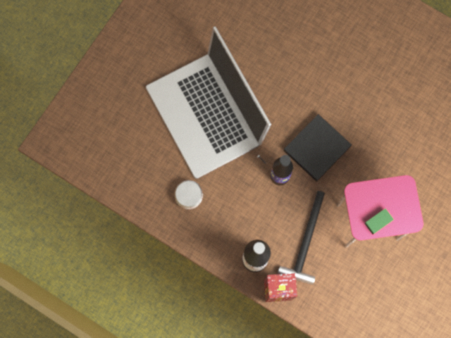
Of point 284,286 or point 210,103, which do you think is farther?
point 210,103

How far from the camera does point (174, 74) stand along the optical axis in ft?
9.09

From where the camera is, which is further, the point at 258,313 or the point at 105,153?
the point at 258,313

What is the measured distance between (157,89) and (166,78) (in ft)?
0.15

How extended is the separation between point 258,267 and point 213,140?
1.477 ft

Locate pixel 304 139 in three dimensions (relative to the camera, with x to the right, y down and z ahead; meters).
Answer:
(0.245, -0.093, 2.712)

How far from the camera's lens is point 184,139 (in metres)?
2.73

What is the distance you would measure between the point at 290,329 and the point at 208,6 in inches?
51.56

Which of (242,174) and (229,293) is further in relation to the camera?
(229,293)

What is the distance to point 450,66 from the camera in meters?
2.79

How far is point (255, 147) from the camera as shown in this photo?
272.5 centimetres

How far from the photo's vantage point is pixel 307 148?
2.71m

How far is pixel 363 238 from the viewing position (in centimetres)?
240.3

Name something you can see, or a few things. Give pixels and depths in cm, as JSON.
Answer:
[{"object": "bottle", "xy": [256, 255], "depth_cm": 242.7}, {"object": "block", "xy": [379, 221], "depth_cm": 238.5}]

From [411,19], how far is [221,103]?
678 mm

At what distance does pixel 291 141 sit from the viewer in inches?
106.70

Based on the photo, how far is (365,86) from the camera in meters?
2.78

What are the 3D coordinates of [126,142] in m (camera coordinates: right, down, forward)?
(-0.309, -0.082, 2.737)
